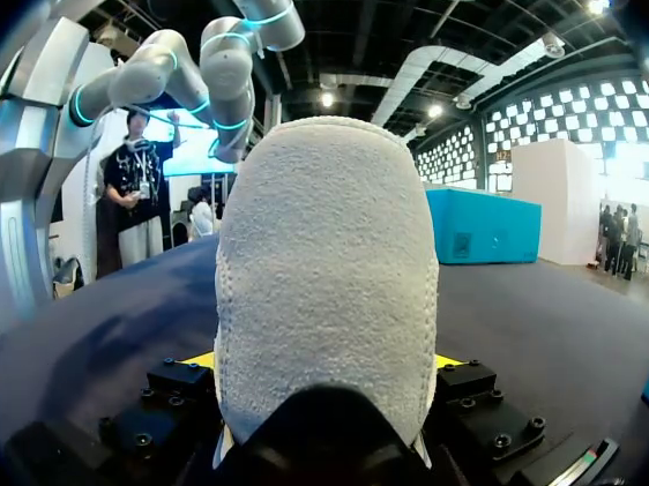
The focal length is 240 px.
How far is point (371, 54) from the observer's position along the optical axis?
12.867ft

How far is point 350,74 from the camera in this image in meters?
4.69

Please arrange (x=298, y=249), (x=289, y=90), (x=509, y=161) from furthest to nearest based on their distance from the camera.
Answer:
(x=289, y=90), (x=509, y=161), (x=298, y=249)

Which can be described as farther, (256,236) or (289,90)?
(289,90)

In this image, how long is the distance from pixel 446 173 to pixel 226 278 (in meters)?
7.57

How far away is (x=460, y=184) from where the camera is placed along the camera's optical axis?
5942 millimetres

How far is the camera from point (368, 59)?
4090 millimetres

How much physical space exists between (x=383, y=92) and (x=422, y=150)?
2.56m

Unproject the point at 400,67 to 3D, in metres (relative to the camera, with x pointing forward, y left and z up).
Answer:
(3.966, -1.577, 3.731)

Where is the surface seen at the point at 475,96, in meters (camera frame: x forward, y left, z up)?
(4.464, -3.790, 3.810)

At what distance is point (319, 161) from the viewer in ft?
0.22

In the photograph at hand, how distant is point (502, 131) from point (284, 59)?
5331 mm

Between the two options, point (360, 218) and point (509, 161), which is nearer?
point (360, 218)

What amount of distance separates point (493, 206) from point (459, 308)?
0.29m

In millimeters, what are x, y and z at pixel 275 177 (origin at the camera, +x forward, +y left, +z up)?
(67, 14, 19)

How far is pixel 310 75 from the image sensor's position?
194.76 inches

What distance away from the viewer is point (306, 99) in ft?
18.99

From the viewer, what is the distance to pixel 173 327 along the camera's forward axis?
18.5cm

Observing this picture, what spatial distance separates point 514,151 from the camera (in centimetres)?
405.0

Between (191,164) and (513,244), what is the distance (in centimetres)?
224.2

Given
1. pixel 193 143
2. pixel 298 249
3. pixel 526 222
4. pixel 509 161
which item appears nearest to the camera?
pixel 298 249

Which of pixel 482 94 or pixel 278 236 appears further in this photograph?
pixel 482 94

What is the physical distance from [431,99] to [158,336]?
728.4cm
